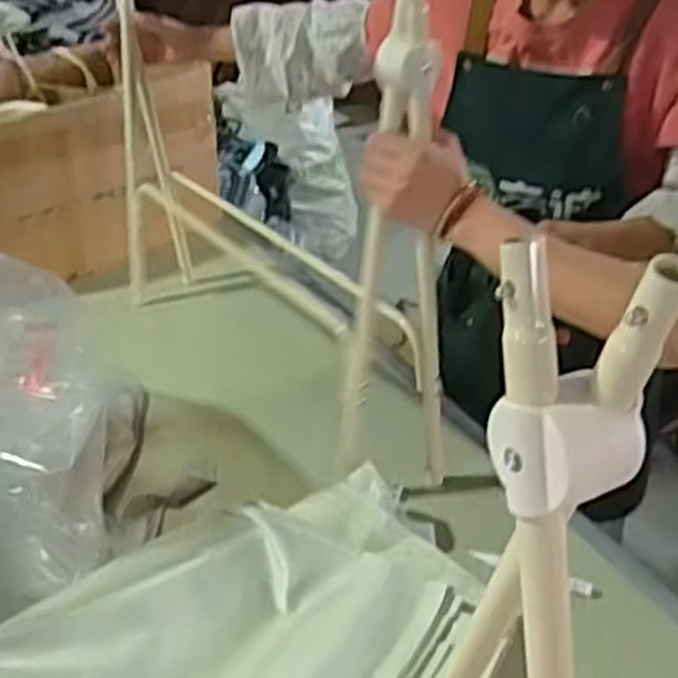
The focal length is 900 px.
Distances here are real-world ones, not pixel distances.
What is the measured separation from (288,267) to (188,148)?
0.321m

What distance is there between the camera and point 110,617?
2.736 feet

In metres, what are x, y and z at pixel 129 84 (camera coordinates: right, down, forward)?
(-0.328, -0.398, 1.423)

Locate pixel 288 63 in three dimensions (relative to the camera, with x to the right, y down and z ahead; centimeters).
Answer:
(-7.9, -42.6, 141.9)

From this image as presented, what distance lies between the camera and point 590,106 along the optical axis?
3.663 ft

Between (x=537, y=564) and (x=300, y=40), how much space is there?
3.898 feet

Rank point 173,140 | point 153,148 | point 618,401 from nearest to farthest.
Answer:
point 618,401 < point 153,148 < point 173,140

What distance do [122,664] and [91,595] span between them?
3.42 inches

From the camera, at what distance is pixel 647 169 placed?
1.151 metres

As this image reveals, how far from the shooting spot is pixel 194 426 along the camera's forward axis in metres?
1.275

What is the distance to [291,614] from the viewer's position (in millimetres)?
876

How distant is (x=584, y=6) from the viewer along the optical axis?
43.64 inches

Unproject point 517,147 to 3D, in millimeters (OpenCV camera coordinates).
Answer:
(229, -245, 1180)

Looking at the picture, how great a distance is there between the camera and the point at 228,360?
1625mm

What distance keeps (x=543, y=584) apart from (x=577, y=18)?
91.8 cm

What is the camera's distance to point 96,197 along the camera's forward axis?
1.650 metres

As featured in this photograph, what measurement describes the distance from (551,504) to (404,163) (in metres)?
0.579

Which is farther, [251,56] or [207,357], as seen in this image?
[207,357]

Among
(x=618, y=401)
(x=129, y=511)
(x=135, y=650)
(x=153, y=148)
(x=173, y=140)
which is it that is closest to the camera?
(x=618, y=401)

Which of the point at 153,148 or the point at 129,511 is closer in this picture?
the point at 129,511

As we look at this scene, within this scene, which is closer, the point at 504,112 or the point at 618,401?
the point at 618,401

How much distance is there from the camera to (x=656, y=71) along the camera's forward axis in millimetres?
1095

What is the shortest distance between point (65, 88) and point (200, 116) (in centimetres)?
36.3
